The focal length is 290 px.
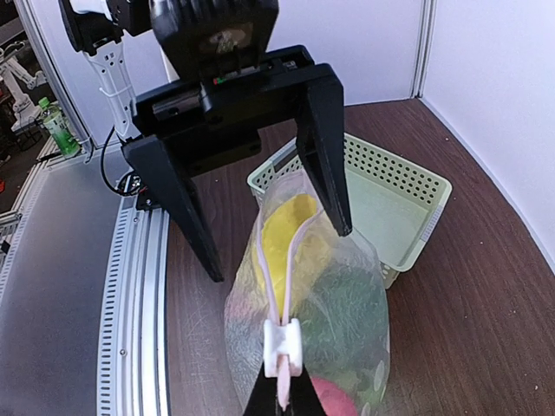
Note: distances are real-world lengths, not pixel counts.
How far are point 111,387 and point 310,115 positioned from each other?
0.476 meters

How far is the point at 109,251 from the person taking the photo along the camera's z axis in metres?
0.513

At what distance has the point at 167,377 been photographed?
0.361 meters

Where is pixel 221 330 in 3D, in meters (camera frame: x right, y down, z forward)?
(-0.090, 0.186, 0.408)

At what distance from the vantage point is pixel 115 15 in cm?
18.2

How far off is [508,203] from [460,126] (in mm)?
262

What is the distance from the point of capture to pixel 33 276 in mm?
481

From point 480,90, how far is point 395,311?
1.790 feet

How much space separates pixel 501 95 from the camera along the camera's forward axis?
19.18 inches

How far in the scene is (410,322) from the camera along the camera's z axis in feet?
1.261

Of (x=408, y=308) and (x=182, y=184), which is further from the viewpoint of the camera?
(x=408, y=308)

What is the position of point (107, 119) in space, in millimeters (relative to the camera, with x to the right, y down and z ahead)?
(-494, -247, 707)

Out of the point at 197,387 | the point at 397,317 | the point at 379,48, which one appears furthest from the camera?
the point at 379,48

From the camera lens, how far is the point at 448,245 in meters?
0.459

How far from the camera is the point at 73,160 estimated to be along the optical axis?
2.420 ft

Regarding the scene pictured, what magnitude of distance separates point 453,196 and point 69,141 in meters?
1.027

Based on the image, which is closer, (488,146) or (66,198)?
(488,146)

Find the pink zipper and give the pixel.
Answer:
(270,287)
